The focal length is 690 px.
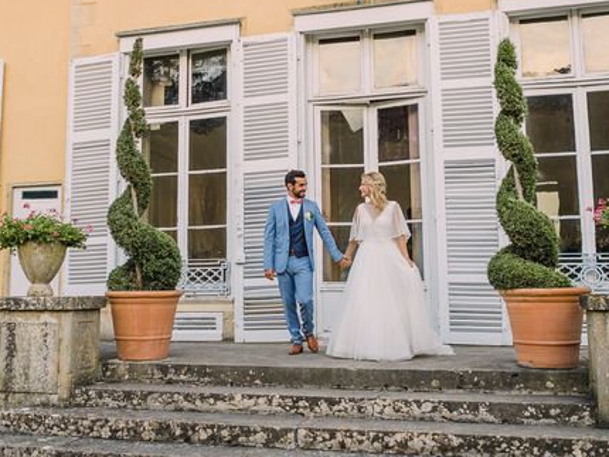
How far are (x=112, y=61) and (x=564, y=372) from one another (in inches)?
207

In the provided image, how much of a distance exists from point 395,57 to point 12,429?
449 centimetres

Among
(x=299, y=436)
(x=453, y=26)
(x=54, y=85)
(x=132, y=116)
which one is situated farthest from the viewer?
(x=54, y=85)

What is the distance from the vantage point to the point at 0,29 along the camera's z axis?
294 inches

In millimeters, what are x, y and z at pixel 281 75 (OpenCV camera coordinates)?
(-223, -1461, 6475)

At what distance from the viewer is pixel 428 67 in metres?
6.21

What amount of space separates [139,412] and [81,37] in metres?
4.61

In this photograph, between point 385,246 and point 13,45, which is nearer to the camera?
point 385,246

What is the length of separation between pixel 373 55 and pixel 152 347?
350 cm

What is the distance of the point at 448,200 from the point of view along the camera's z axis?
5.99m

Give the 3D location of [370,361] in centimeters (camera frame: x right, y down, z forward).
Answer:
(44, 88, 460)

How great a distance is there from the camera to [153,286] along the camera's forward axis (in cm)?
479

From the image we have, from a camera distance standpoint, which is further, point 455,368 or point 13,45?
point 13,45

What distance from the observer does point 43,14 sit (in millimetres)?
7346

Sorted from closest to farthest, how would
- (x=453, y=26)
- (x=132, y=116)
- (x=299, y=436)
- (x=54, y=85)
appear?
(x=299, y=436)
(x=132, y=116)
(x=453, y=26)
(x=54, y=85)

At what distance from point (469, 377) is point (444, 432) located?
2.12ft

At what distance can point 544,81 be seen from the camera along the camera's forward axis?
5.99 m

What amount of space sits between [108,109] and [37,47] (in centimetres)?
124

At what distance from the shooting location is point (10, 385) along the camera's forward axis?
442 centimetres

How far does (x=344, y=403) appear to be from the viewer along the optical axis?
3.83 meters

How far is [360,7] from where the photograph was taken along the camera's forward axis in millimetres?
6300

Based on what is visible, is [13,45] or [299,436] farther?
[13,45]

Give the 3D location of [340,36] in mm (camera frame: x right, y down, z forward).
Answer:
(352, -1877, 6583)
